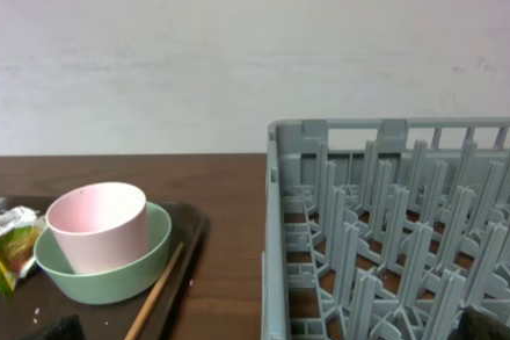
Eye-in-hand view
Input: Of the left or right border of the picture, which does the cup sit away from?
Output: right
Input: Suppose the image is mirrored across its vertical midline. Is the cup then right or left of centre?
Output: right
